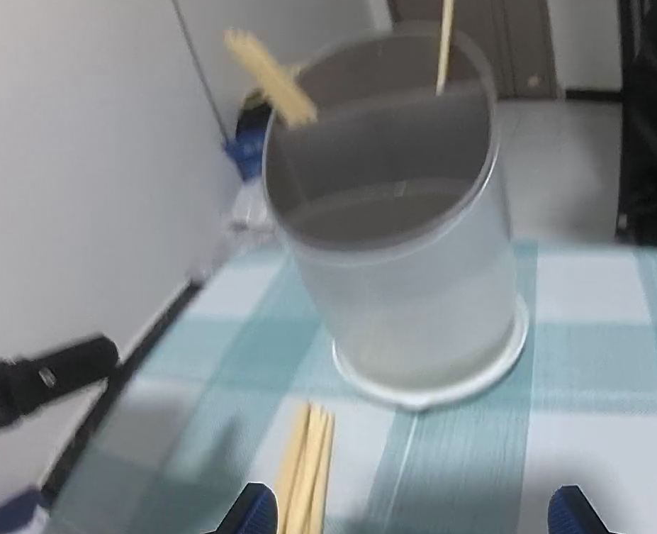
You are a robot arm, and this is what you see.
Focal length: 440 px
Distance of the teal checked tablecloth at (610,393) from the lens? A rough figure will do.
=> roughly 18 centimeters
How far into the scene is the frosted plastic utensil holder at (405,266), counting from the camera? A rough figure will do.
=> roughly 17 centimeters
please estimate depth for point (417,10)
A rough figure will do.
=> roughly 214 centimeters
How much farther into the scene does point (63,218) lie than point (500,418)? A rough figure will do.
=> roughly 72 centimeters
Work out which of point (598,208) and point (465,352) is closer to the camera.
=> point (465,352)
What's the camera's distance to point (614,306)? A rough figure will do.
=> roughly 23 centimeters
